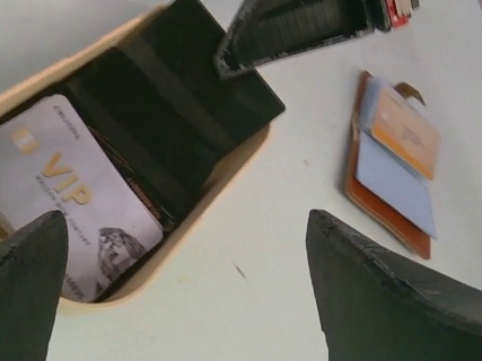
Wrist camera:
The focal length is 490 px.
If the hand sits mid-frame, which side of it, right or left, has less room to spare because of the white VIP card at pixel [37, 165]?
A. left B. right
A. left
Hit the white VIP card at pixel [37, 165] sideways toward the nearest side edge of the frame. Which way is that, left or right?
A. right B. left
B. left
